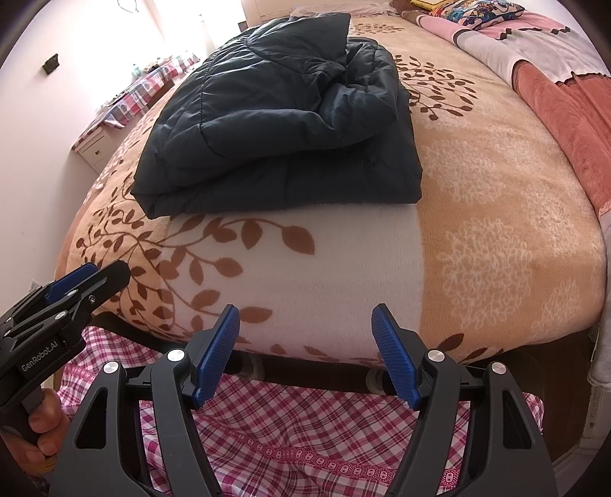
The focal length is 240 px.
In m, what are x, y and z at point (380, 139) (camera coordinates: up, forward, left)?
(0.087, 0.162, -0.059)

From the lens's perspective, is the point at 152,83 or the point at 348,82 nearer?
the point at 348,82

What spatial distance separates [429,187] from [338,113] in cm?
12.2

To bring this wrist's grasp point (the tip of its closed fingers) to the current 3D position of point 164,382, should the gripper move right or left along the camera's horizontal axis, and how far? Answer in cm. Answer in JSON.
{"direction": "left", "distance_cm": 4.4}

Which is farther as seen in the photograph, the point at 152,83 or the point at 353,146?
the point at 152,83

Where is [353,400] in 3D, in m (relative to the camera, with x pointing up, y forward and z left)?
(-0.151, 0.204, -0.050)

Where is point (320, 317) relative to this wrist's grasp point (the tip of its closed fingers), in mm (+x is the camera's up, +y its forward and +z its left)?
(-13, 48, -12)

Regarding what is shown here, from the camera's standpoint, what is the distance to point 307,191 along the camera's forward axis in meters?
0.186

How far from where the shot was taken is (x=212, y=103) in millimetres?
151

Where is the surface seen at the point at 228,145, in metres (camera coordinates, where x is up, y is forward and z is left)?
(0.073, 0.143, 0.051)

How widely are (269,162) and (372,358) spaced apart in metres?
0.182

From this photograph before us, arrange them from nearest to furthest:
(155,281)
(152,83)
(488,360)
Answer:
(488,360) → (155,281) → (152,83)

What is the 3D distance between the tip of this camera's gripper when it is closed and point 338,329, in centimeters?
5.6

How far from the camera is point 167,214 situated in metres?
0.214

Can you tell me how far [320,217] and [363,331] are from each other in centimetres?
9.8

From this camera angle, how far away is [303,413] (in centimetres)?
21.0

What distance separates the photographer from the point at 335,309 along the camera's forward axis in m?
0.175

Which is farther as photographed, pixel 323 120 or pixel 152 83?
pixel 152 83

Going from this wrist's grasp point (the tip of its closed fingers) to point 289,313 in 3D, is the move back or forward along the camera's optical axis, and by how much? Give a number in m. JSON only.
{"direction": "forward", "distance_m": 0.056}

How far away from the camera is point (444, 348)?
0.153 m

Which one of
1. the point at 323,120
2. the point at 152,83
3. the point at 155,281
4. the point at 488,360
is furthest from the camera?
the point at 152,83

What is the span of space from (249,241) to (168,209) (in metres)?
0.094

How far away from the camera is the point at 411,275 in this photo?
0.167m

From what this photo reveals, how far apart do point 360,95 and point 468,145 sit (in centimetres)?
18.5

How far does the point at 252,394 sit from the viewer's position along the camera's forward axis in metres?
0.233

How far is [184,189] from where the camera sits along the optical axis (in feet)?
0.646

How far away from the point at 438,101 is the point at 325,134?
10.87 inches
